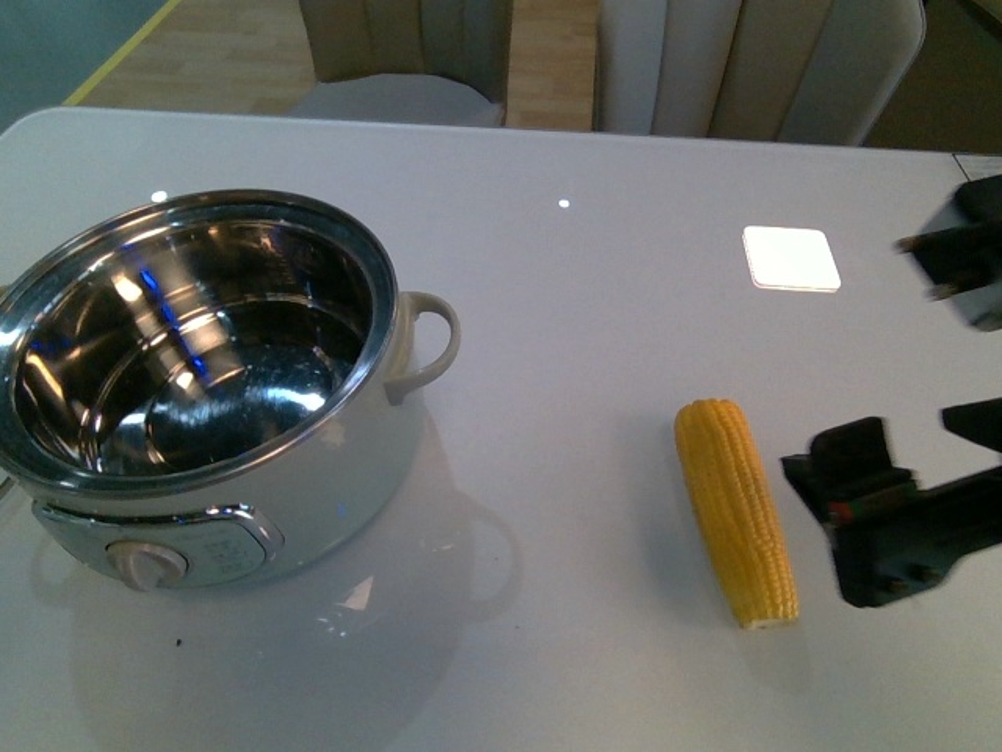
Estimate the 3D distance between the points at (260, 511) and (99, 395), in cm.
19.3
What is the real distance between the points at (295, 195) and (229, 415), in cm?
15.6
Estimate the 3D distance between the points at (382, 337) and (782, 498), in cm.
22.8
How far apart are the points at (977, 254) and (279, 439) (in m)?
0.312
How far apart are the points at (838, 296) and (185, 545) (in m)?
0.324
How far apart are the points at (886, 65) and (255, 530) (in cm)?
111.7
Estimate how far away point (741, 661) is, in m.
0.380
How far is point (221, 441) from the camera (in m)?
0.409
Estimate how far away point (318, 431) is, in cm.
31.4
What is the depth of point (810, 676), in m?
0.379
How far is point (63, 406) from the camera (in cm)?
41.0
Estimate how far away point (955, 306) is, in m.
0.215
